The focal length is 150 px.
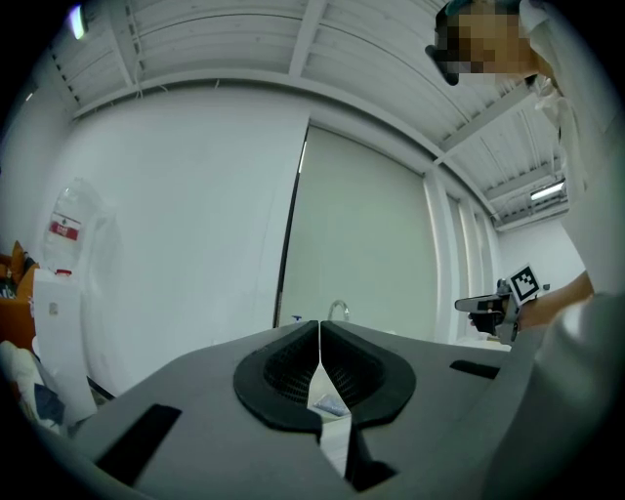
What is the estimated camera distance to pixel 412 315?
1058 mm

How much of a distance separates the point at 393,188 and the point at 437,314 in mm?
1332

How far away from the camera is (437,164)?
1.477m

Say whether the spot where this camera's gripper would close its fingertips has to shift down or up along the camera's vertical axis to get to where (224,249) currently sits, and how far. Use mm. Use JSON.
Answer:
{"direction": "up", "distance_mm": 51}

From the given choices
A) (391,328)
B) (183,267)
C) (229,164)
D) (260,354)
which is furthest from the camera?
(391,328)

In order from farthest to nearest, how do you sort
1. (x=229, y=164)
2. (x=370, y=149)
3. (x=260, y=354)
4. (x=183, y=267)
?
(x=370, y=149) > (x=229, y=164) > (x=183, y=267) > (x=260, y=354)

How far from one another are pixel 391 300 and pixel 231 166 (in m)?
1.418

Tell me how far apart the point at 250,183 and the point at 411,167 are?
186.1 centimetres

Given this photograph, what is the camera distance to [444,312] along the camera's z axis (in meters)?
1.093

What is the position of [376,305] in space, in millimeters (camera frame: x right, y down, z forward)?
(438, 404, 975)

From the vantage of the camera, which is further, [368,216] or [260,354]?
[368,216]

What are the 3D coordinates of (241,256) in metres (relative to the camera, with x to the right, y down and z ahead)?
(-0.355, 0.036, 0.668)

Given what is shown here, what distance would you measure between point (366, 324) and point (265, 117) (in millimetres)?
1709

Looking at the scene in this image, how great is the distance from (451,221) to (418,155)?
863mm

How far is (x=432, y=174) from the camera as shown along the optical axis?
1462 mm

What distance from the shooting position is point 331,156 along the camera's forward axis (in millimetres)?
1161

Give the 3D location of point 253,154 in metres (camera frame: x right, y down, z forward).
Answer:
(-0.387, -0.592, 0.793)

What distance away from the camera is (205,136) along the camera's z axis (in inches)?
28.46

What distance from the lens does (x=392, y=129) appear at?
1296 millimetres

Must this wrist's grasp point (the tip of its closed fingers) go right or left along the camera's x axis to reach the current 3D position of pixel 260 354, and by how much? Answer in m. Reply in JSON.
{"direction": "left", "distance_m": 0.035}

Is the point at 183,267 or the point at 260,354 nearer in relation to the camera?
the point at 260,354

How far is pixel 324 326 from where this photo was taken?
0.096 metres

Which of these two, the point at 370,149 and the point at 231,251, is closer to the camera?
the point at 231,251

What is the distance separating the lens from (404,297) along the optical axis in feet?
3.501

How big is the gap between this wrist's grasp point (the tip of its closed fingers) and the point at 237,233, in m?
0.707

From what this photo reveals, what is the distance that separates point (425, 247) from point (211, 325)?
5.825 feet

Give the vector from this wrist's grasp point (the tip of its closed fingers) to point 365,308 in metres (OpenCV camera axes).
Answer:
(0.339, 0.355, 0.837)
